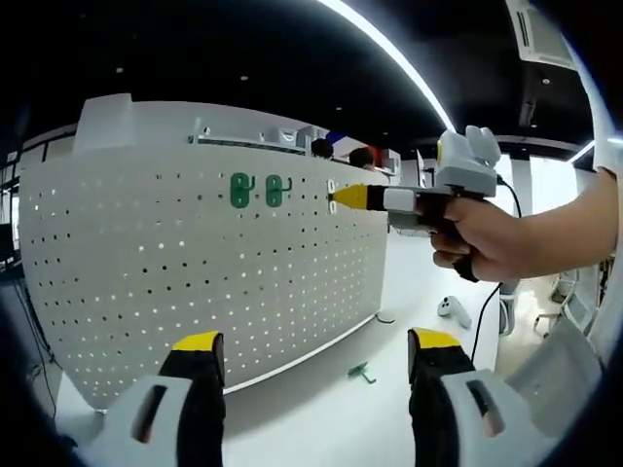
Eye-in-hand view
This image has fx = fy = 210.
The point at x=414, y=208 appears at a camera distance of 175 millimetres.
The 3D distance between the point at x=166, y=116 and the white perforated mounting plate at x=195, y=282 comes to 2885 millimetres.
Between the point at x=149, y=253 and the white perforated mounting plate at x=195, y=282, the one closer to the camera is the point at x=149, y=253.
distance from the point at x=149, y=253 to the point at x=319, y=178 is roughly 273 millimetres
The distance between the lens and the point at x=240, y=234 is 256 millimetres.
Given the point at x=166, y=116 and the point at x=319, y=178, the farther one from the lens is the point at x=166, y=116.
